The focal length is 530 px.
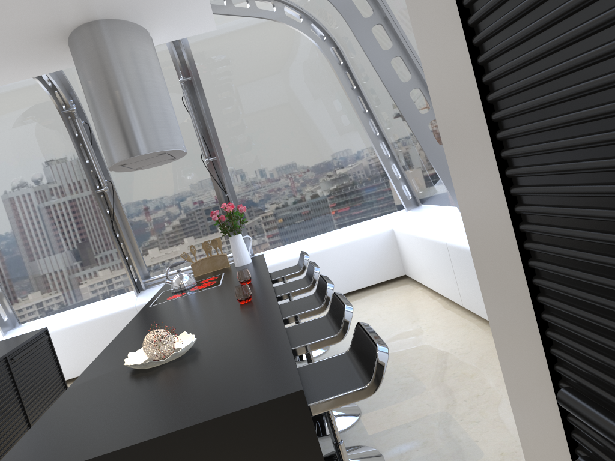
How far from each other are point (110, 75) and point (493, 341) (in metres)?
3.25

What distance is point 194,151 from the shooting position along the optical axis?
19.8 ft

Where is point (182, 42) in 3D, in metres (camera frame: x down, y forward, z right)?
(-1.90, 5.38, -1.26)

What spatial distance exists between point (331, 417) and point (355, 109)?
4540mm

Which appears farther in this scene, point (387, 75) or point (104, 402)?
point (387, 75)

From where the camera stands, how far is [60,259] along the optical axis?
20.2 ft

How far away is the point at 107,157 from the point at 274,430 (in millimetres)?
2915

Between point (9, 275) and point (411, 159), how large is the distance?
15.6 ft

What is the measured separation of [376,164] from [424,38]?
5475 millimetres

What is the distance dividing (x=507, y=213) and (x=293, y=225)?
5.65 m

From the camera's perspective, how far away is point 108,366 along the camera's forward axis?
2.57 metres

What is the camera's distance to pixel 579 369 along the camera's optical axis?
2.67 feet

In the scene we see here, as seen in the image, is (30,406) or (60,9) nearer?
(60,9)

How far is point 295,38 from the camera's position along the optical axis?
5.75 metres

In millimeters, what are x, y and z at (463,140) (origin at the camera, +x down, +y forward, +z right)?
(-172, 1011, 297)

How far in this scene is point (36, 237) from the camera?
6025 millimetres

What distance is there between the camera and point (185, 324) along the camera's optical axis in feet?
9.93

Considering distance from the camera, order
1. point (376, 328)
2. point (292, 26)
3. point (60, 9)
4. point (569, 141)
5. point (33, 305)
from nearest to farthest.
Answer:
point (569, 141), point (60, 9), point (376, 328), point (292, 26), point (33, 305)

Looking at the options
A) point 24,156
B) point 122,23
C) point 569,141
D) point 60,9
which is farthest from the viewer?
point 24,156

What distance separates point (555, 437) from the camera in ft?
3.28

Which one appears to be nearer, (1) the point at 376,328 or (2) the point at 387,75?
(2) the point at 387,75

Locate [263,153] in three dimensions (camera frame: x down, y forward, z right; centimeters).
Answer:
(-89, 619, -51)

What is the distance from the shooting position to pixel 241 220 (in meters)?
4.91
